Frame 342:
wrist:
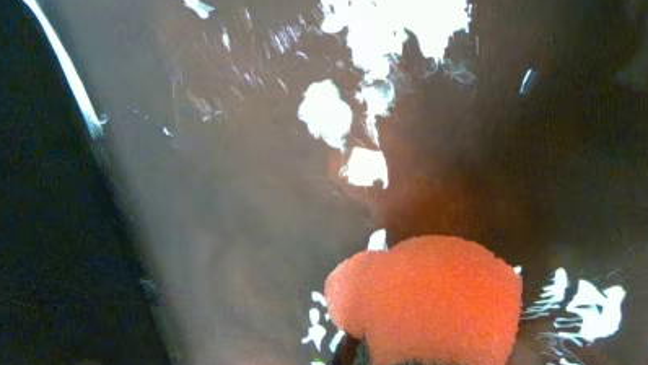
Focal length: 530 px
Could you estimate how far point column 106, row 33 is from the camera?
10.5 cm
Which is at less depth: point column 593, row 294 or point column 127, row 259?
point column 593, row 294
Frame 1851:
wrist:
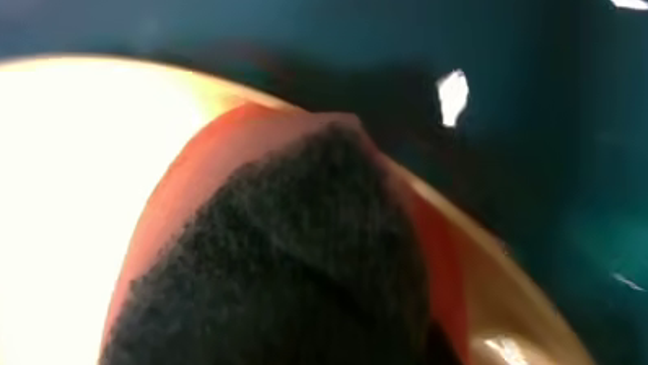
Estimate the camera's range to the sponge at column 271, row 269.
7.3 cm
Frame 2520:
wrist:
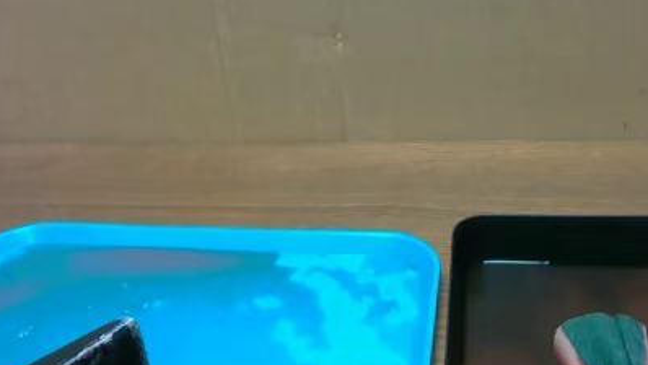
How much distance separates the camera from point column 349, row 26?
60.5 cm
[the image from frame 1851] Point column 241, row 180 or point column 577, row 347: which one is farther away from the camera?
point column 577, row 347
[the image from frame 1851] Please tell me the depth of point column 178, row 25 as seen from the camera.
10.8 cm
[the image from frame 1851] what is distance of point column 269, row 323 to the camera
7.2 cm
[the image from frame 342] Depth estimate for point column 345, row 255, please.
10.6 cm
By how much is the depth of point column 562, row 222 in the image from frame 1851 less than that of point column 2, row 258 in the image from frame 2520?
42.5 cm
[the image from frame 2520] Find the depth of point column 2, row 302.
45.8 cm
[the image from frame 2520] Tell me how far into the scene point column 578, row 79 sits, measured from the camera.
55.9 cm
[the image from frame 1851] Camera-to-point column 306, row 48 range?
10.1 cm
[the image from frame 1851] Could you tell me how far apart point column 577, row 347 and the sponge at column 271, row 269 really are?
6.5 cm
